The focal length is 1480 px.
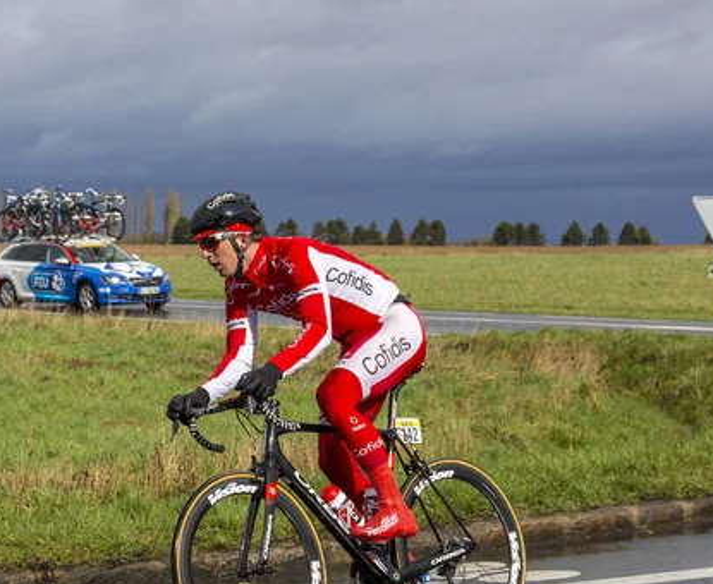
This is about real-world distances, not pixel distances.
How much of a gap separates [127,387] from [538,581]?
11534 mm

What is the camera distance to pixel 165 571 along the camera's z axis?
8.18m

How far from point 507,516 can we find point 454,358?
13641 millimetres

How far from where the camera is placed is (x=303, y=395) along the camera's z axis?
18.3m

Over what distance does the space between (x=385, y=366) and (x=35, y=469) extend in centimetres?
499

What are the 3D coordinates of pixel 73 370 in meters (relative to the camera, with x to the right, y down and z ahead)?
(-3.86, 1.06, 20.08)

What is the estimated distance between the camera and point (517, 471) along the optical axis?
1116 cm

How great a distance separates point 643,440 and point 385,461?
7.61 metres

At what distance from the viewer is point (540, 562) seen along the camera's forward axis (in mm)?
8786

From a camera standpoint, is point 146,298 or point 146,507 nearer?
point 146,507

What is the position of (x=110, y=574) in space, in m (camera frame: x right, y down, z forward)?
(-1.34, 1.54, 8.03)

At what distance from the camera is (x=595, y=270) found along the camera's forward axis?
72578 mm

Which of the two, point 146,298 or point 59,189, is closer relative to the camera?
point 146,298

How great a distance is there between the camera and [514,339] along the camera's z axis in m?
21.1

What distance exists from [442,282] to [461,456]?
45.5m

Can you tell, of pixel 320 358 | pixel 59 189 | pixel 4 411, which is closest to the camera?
pixel 4 411

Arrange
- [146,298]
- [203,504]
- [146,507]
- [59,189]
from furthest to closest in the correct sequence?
[59,189] > [146,298] > [146,507] > [203,504]

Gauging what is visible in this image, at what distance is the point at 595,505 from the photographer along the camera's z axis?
1014cm

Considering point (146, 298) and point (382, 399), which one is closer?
point (382, 399)

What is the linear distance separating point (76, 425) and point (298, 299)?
10176mm

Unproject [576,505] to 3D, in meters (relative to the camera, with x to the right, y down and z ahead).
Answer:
(1.49, 1.45, 10.04)

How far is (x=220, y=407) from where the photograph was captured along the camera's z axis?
597cm

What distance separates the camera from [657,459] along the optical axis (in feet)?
38.5
